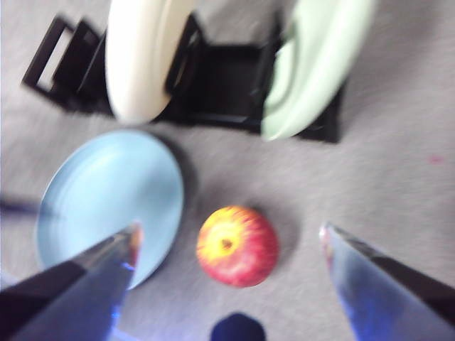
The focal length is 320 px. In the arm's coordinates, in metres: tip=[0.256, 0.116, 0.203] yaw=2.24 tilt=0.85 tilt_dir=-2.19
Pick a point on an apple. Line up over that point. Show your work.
Apple: at (237, 248)
Going straight down, the gripper lands at: (292, 281)
Error right in the image: about -0.036 m
Error up in the image: about 0.019 m
Image right, in the arm's axes = (cos(yaw), sin(yaw)) = (cos(2.24), sin(2.24)) = (-0.620, 0.784)
Image up, in the arm's axes = (-sin(yaw), cos(yaw)) = (-0.784, -0.620)
Move = error right * image right + error up * image up = -0.036 * (-0.620, 0.784) + 0.019 * (-0.784, -0.620) = (0.007, -0.040) m
Target = tip + move = (0.256, 0.116) + (0.007, -0.040) = (0.263, 0.076) m
Distance to move = sqrt(0.007^2 + (-0.040)^2) = 0.041 m
Lined up to begin with (within 0.02 m)? 0.041 >= 0.02, so no
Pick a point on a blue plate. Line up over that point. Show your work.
Blue plate: at (121, 179)
Going straight down, the gripper lands at: (292, 281)
Error right in the image: about -0.205 m
Error up in the image: about 0.126 m
Image right, in the arm's axes = (cos(yaw), sin(yaw)) = (cos(2.24), sin(2.24)) = (-0.620, 0.784)
Image up, in the arm's axes = (-sin(yaw), cos(yaw)) = (-0.784, -0.620)
Move = error right * image right + error up * image up = -0.205 * (-0.620, 0.784) + 0.126 * (-0.784, -0.620) = (0.028, -0.239) m
Target = tip + move = (0.256, 0.116) + (0.028, -0.239) = (0.284, -0.123) m
Distance to move = sqrt(0.028^2 + (-0.239)^2) = 0.241 m
Lined up to begin with (within 0.02 m)? 0.241 >= 0.02, so no
